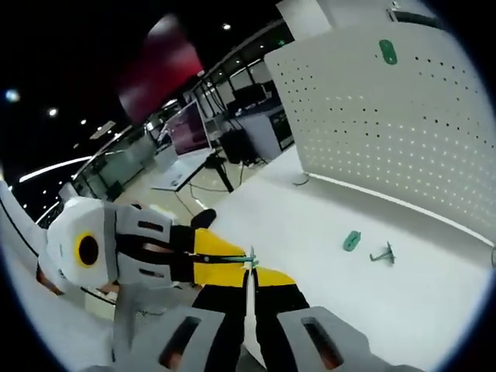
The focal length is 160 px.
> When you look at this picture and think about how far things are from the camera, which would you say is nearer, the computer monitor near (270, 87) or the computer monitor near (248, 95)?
The computer monitor near (248, 95)
